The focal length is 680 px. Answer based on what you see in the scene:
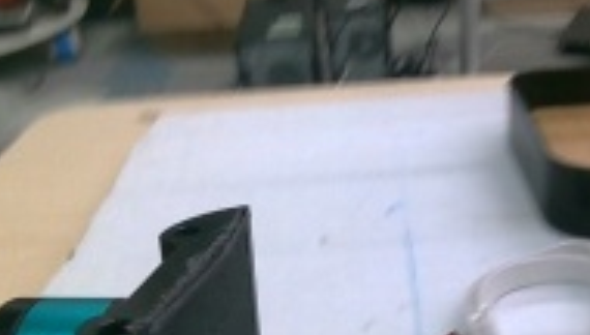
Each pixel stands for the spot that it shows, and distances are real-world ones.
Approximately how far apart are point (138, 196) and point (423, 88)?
0.172 metres

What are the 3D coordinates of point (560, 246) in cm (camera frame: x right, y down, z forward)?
(9.0, 2.6, 21.6)

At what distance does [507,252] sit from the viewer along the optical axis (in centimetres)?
23.6

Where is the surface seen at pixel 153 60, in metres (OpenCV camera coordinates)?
(-0.480, -0.371, 2.529)

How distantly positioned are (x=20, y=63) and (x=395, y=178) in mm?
2584

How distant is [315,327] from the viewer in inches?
8.57

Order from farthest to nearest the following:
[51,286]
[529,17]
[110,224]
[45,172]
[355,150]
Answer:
1. [529,17]
2. [45,172]
3. [355,150]
4. [110,224]
5. [51,286]

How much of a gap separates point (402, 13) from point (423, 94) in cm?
237.5

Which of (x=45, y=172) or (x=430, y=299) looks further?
(x=45, y=172)

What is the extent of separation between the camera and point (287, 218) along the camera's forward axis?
0.912ft

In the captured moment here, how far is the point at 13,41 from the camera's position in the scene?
2449 mm

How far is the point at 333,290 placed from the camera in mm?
233

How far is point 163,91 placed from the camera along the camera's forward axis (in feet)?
7.332

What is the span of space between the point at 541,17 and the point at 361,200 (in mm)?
2426

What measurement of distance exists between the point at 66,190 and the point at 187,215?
0.096m

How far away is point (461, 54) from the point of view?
5.980 ft

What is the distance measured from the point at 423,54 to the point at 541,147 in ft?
6.605

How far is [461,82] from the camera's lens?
0.382 metres

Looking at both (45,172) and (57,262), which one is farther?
(45,172)

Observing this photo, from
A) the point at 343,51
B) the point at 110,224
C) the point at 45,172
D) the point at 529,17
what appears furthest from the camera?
the point at 529,17

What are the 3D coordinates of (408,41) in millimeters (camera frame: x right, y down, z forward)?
(394, -429, 2319)

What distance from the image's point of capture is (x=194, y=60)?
2.480m
